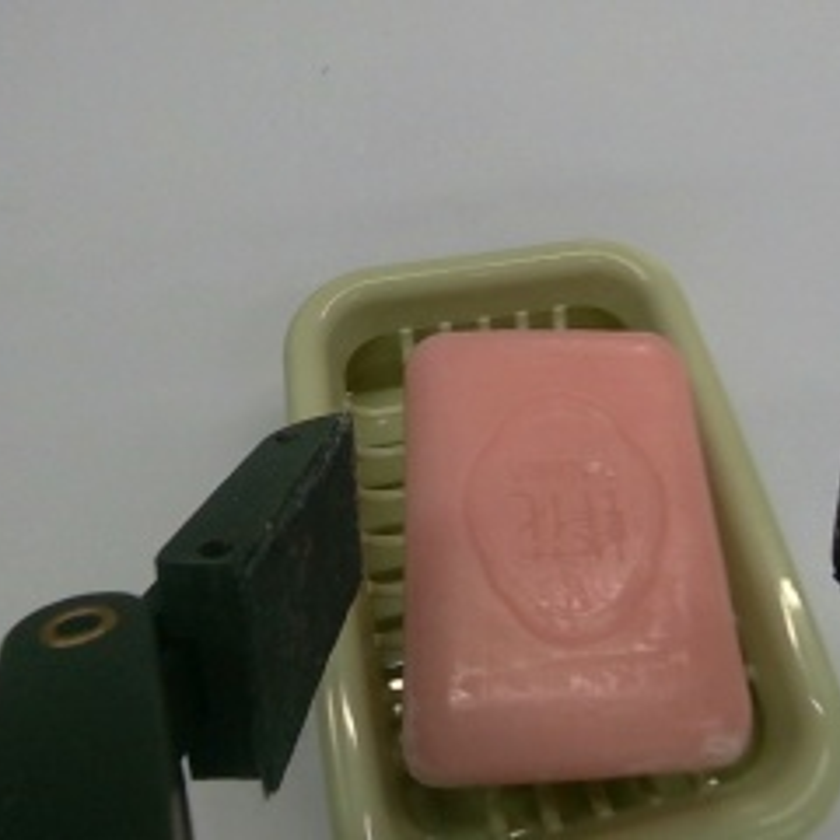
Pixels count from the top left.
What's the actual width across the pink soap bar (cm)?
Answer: 5.1 centimetres
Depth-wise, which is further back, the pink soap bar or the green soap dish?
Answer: The green soap dish
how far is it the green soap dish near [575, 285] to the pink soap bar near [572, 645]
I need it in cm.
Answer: 8.5 centimetres
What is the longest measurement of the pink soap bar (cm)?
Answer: 7.3 centimetres
